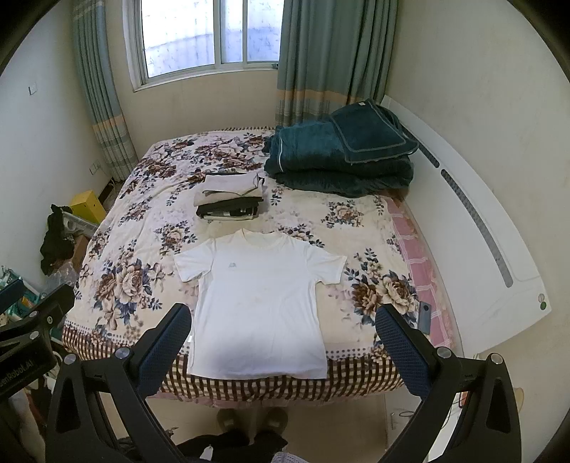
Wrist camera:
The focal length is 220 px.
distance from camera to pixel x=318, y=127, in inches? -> 42.2
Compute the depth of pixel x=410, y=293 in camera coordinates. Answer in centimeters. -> 77.7
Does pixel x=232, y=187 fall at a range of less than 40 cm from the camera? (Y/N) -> N
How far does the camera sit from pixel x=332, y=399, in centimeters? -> 60.9
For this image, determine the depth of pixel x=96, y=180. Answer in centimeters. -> 163.4
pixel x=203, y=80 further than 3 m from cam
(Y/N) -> N
